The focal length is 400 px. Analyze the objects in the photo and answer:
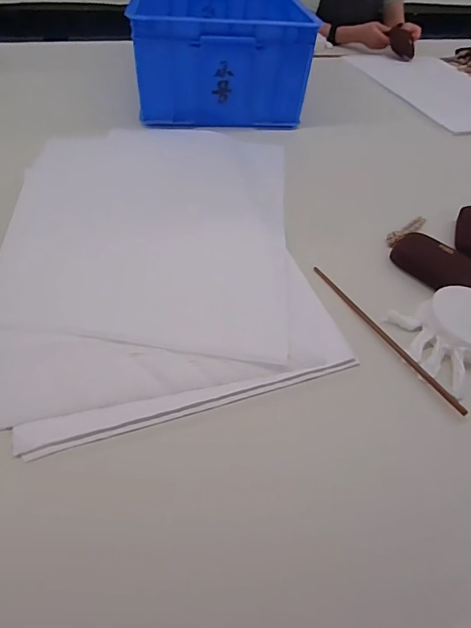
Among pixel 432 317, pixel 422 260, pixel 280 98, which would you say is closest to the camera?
pixel 432 317

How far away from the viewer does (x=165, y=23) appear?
2.145 feet

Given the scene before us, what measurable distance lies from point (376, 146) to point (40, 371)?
0.797 meters

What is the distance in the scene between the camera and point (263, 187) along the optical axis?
0.675 m

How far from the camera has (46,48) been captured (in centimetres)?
103.5

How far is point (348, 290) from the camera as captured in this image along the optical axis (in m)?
0.547

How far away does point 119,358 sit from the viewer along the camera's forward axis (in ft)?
1.439

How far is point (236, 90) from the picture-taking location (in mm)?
771

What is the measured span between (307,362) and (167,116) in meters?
0.600

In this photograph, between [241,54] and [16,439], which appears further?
[241,54]

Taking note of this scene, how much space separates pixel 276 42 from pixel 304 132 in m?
0.196

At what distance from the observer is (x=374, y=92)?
38.53 inches

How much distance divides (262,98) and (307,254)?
0.420 m

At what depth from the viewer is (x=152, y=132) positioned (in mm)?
793

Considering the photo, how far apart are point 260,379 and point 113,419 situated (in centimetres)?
15.5

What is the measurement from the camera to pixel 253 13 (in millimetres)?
1041

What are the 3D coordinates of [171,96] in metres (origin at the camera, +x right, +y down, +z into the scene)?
(-0.128, -0.433, 0.753)

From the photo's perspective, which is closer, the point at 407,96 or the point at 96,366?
the point at 96,366

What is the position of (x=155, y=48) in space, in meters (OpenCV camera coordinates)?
(-0.146, -0.485, 0.680)

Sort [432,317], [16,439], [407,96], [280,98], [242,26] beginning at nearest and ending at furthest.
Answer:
1. [16,439]
2. [432,317]
3. [242,26]
4. [280,98]
5. [407,96]

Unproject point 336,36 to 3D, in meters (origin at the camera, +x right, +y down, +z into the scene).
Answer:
(0.361, -0.985, 1.319)

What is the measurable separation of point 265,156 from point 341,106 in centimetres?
32.2

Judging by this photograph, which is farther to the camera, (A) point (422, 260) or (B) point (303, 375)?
(A) point (422, 260)
